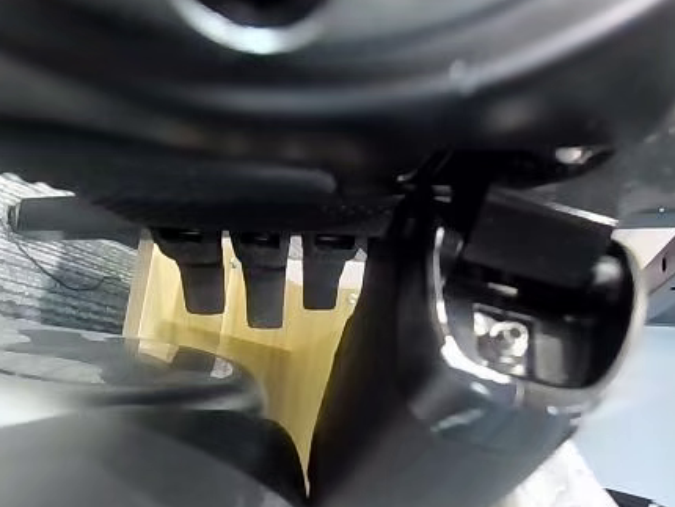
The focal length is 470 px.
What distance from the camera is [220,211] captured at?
0.259ft

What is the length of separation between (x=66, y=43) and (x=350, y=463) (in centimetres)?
6.9

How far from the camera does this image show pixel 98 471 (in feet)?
0.317

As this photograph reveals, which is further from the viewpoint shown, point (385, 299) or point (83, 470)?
point (83, 470)

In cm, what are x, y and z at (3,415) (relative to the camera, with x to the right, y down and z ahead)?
(-8.1, 3.9, 11.0)

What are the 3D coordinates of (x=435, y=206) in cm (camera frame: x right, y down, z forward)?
(1.4, -0.6, 6.8)

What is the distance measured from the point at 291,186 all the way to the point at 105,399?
0.287ft

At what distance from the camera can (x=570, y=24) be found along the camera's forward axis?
4.7 cm

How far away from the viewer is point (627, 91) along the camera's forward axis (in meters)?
0.052

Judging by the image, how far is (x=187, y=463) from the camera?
0.335ft

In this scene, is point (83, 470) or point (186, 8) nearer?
point (186, 8)

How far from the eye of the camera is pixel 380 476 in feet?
0.236

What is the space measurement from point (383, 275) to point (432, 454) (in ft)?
0.084

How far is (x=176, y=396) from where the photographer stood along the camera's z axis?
128mm

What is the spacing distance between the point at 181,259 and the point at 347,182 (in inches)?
3.56

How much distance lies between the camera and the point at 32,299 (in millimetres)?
600

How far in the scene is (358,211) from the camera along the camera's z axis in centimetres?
8.0

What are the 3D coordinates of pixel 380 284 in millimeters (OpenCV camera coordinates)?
(6, 5, 68)

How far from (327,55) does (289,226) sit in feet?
0.144

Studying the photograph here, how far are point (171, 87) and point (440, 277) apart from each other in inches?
1.50

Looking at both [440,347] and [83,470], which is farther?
[83,470]
